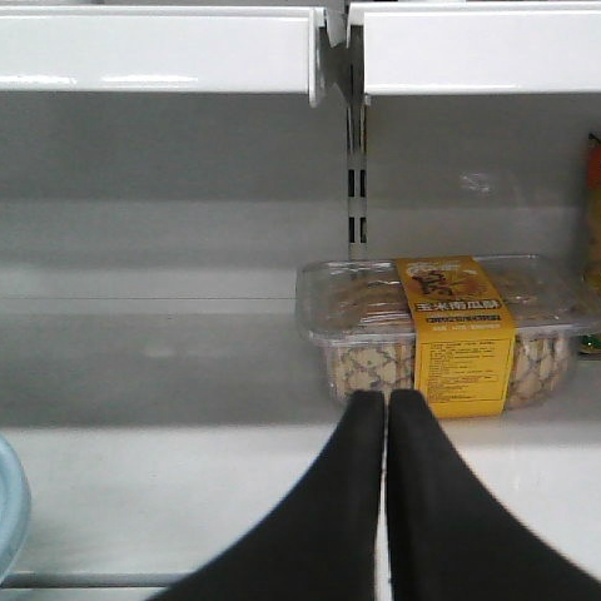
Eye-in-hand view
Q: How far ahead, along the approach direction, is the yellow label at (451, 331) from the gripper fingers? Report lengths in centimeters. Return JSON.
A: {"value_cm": 29.7}
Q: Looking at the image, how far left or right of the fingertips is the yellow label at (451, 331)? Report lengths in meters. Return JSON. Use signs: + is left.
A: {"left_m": -0.048}
